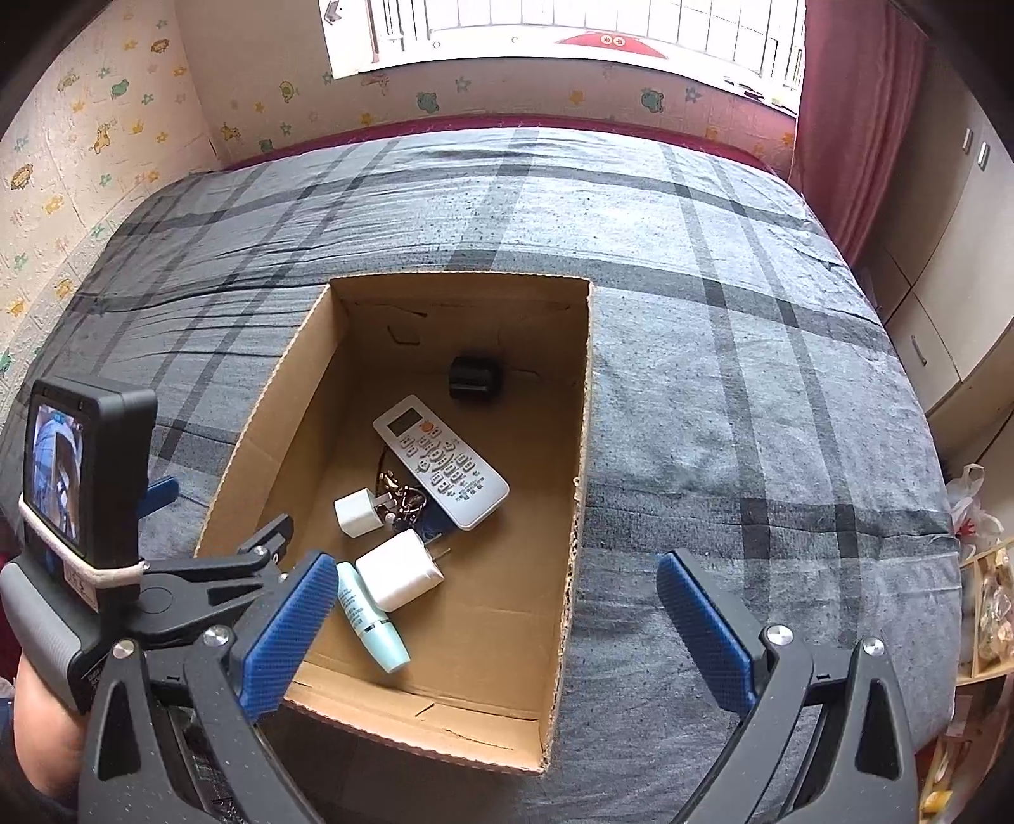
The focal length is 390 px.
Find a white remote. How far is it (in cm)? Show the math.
Position in the image: (466, 487)
Edges: (418, 479), (462, 440)
Size in pixels = √((462 - 418)² + (479 - 440)²) = 59 px
Physical size ≈ 4.6 cm
Distance = focal length × physical size / size in pixels = 390 × 4.6 / 59 = 30.4 cm
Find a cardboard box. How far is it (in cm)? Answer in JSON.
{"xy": [476, 693], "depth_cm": 23.0}
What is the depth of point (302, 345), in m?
0.265
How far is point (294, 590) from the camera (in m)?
0.086
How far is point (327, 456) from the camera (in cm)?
32.3
